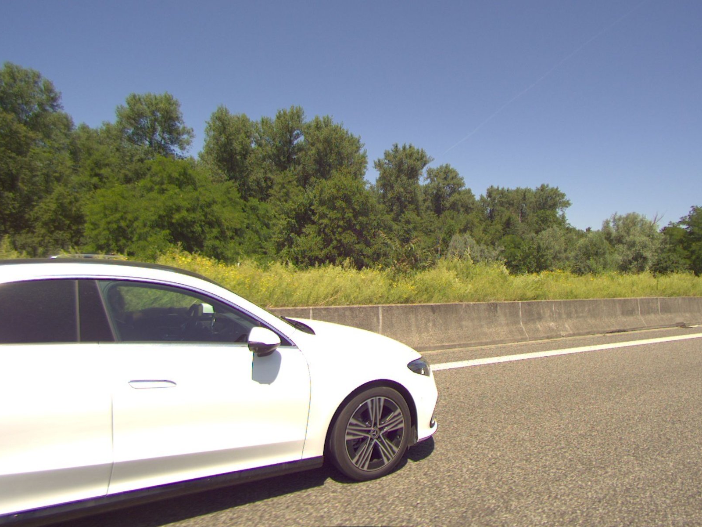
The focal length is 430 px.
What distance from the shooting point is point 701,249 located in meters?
67.8

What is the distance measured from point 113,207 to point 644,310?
32.5m

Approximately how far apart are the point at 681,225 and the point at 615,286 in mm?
79096

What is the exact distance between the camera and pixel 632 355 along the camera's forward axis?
7.37m

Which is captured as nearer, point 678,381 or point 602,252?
point 678,381

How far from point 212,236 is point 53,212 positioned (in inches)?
984

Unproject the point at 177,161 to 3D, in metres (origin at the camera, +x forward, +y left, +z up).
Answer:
(34.73, 13.78, 7.77)

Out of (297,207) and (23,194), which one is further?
(23,194)

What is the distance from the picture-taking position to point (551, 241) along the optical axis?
6161 centimetres

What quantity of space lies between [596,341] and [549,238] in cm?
5786

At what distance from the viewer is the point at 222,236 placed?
36568 millimetres

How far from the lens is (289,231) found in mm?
36152

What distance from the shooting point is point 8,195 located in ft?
155

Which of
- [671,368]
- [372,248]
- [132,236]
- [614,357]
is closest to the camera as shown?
[671,368]

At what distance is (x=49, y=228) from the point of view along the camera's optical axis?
48027 millimetres

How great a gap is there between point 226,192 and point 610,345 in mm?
44423

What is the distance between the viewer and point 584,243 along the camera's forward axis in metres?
51.6

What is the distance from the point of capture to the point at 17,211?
49008mm

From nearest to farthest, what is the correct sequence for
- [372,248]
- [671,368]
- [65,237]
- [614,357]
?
[671,368], [614,357], [372,248], [65,237]

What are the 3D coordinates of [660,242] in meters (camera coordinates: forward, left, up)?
(75.48, -55.13, 3.58)

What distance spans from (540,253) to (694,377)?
5267cm

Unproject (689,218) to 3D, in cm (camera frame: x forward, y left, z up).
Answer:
(7180, -5757, 742)

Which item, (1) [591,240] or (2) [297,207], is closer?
(2) [297,207]
